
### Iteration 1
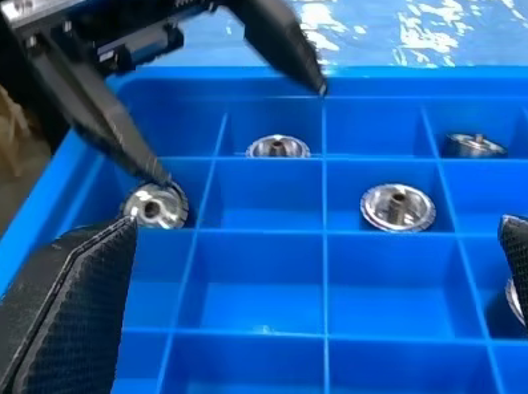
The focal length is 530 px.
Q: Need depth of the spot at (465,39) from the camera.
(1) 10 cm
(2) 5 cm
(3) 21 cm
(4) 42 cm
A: (4) 42 cm

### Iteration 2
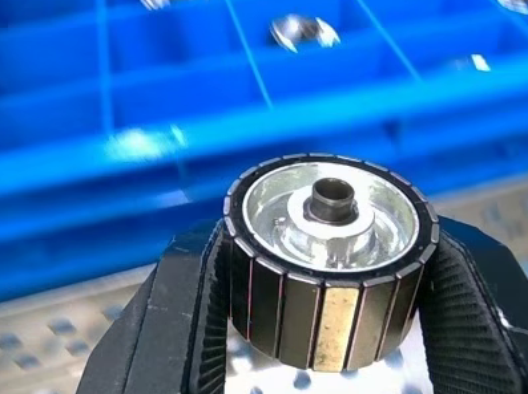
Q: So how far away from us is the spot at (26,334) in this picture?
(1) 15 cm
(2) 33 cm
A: (1) 15 cm
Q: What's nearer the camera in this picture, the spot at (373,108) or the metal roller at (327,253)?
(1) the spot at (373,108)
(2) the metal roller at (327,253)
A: (2) the metal roller at (327,253)
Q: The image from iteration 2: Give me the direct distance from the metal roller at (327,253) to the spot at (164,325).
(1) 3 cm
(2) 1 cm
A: (1) 3 cm
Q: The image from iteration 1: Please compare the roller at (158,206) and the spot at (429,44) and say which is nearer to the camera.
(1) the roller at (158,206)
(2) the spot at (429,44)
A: (1) the roller at (158,206)
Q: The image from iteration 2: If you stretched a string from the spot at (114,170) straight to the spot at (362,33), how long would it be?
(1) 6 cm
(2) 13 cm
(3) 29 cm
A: (2) 13 cm
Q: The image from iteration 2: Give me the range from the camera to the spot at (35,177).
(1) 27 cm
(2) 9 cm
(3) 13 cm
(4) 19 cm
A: (3) 13 cm
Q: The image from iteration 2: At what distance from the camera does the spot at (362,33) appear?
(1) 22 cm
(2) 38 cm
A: (1) 22 cm
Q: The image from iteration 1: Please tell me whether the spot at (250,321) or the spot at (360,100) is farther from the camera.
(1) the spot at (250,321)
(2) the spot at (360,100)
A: (2) the spot at (360,100)
